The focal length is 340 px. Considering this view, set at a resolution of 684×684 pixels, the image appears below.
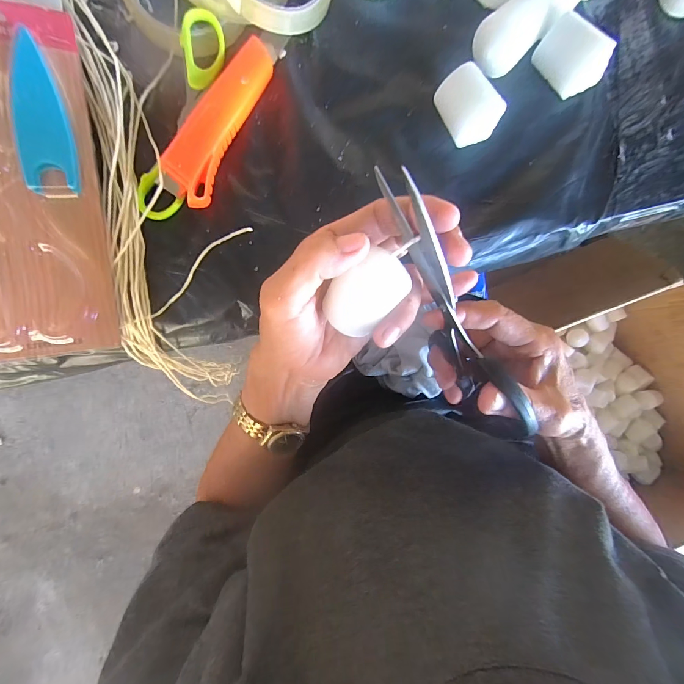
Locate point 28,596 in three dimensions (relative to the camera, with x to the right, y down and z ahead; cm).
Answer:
(-92.5, 75.2, 100.4)

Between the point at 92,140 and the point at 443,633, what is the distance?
36.8 cm

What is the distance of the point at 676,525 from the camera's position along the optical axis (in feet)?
2.476

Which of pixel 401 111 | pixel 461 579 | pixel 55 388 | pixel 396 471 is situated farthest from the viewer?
pixel 55 388

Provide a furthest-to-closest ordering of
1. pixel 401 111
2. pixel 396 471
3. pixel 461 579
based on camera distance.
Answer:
1. pixel 401 111
2. pixel 396 471
3. pixel 461 579

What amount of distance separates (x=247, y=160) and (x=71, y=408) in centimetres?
104.6

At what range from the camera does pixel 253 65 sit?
25.5 centimetres

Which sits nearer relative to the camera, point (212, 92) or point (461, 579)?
point (461, 579)

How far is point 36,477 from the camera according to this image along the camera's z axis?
998 millimetres

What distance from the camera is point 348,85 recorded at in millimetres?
269

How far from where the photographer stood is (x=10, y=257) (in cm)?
22.7

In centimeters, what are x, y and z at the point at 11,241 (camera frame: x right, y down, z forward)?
(-22.0, -6.7, 22.7)

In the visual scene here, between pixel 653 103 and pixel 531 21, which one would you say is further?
pixel 653 103

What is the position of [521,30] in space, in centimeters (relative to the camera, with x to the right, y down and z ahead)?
(13.3, -23.1, 25.2)

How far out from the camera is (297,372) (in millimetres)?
213

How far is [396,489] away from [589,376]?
2.098ft

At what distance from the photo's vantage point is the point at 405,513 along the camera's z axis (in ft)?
0.672

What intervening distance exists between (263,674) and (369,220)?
0.214m

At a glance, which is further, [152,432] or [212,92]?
[152,432]

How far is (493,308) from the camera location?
0.206 metres

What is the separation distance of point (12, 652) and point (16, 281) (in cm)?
150.5

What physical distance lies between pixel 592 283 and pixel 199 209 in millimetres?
720

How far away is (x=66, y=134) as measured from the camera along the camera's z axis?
0.786 feet
